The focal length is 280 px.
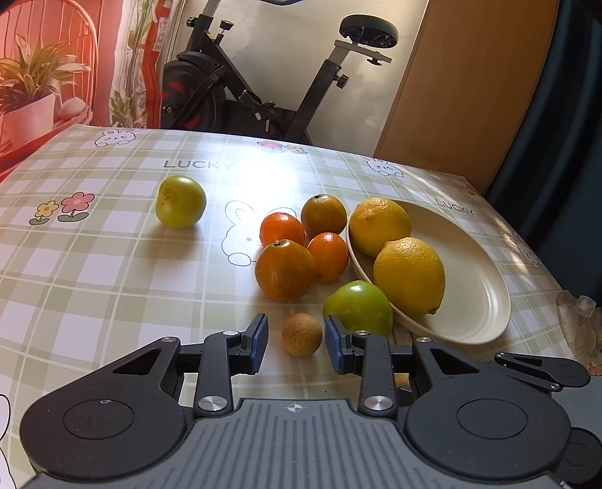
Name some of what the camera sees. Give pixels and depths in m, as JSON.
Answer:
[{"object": "small tan round fruit", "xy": [302, 335], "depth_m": 0.164}, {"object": "green apple-like fruit", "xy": [358, 307], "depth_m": 0.167}, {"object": "exercise bike", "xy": [235, 81], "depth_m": 0.923}, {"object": "yellow-green fruit", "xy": [181, 201], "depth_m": 0.209}]

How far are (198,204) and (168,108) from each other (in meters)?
1.111

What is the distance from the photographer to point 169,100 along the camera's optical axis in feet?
3.326

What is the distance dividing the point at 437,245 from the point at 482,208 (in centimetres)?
26.7

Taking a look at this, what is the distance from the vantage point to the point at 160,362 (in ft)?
0.241

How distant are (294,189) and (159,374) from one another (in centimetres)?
28.6

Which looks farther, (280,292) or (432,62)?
(432,62)

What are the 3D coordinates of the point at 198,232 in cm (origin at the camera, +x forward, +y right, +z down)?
(23.7, -8.6, -1.9)

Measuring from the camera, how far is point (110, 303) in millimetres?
165

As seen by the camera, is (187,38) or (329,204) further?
(187,38)

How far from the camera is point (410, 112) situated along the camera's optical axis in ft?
1.820

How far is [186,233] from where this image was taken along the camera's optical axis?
0.234 metres

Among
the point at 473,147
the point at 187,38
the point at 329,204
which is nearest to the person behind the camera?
the point at 329,204

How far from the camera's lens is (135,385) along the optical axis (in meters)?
0.061

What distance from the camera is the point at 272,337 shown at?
0.182 m

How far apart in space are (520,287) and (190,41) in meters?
1.304

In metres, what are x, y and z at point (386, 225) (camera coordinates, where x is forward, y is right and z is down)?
(0.223, 0.074, -0.023)

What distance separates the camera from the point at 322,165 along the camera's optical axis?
402 mm
